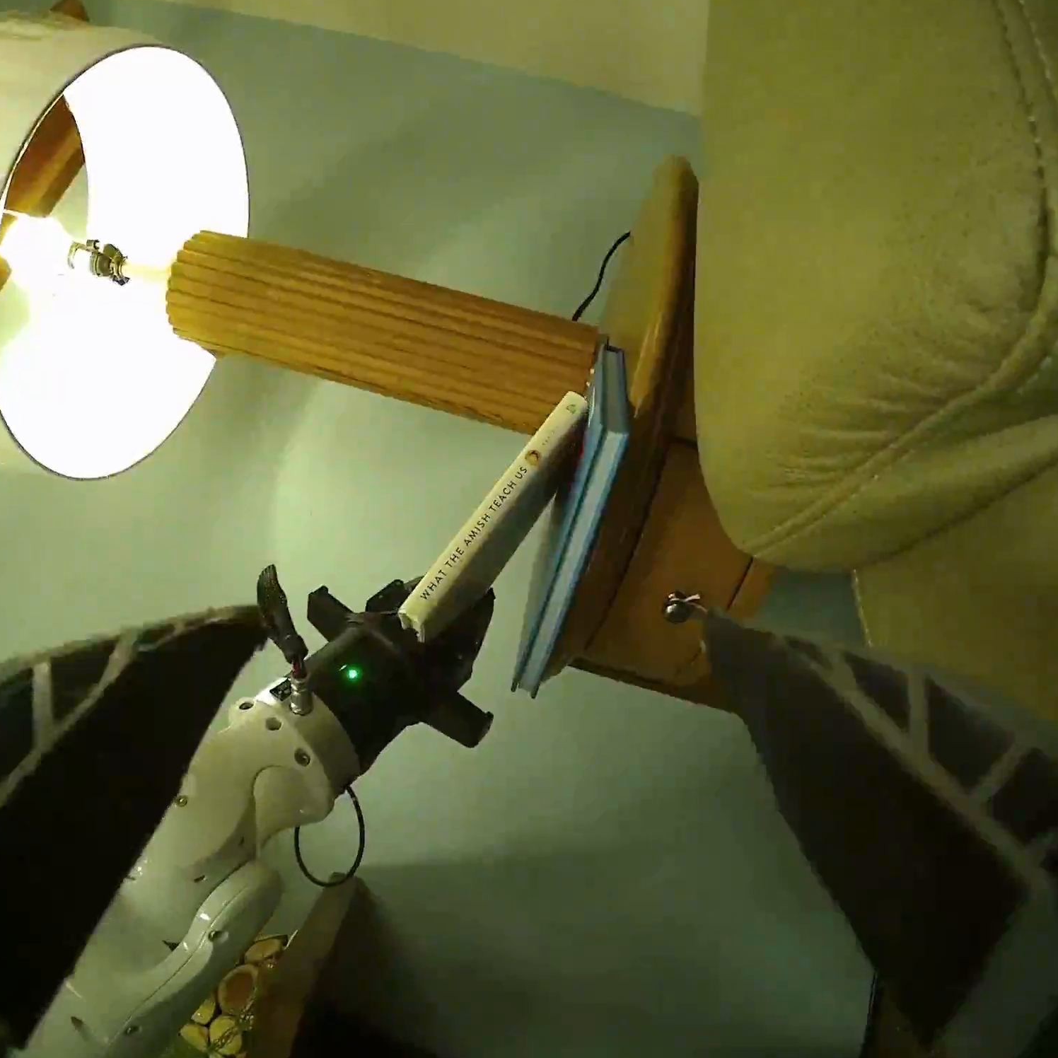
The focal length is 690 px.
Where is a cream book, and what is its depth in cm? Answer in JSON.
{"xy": [479, 552], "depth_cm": 42.2}
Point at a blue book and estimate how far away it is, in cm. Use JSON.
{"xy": [573, 522], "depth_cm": 41.1}
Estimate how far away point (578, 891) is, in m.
0.799
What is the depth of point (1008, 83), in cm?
11.3
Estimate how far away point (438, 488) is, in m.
0.993
